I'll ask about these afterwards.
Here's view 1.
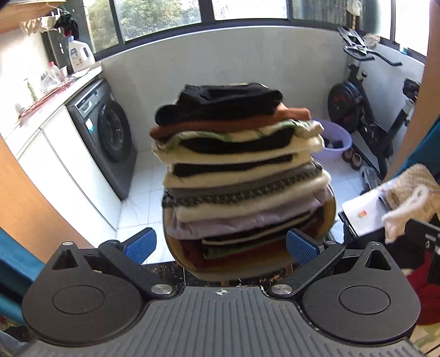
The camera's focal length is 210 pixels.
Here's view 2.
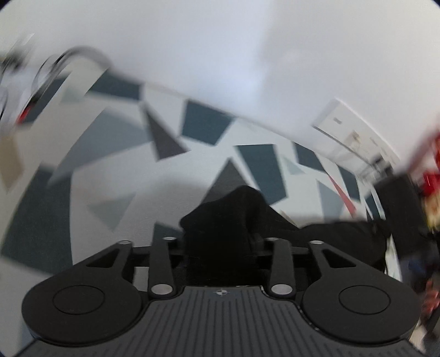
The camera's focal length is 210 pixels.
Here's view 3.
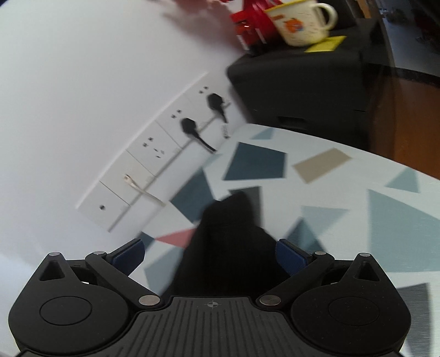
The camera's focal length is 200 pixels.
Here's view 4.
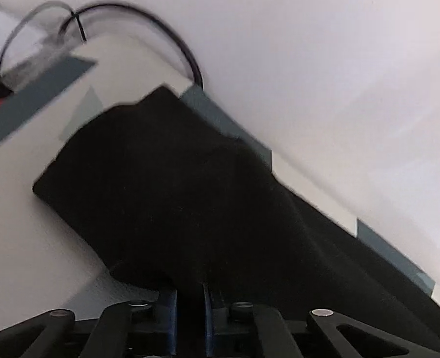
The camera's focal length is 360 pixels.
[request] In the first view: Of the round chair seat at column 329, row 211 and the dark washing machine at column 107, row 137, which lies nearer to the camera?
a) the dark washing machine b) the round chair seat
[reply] b)
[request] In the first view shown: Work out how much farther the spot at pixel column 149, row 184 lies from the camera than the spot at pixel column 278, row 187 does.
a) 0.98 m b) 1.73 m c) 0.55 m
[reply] a)
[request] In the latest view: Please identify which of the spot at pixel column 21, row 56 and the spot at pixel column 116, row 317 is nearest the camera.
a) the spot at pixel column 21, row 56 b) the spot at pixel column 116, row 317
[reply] b)
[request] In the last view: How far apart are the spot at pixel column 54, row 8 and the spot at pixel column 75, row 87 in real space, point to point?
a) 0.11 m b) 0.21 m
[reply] a)
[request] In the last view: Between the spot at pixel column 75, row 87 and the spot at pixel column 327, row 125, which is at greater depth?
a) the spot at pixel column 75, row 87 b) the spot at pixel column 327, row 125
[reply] b)
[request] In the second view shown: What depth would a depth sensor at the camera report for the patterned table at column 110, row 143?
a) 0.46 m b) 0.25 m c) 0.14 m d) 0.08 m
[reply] b)
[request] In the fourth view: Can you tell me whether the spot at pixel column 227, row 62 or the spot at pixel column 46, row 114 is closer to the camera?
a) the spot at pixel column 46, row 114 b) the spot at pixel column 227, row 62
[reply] a)
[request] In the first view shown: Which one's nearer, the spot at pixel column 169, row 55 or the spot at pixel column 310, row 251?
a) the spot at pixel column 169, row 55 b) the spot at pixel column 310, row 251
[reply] b)
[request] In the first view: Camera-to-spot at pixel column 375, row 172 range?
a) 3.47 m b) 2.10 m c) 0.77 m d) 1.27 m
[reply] d)
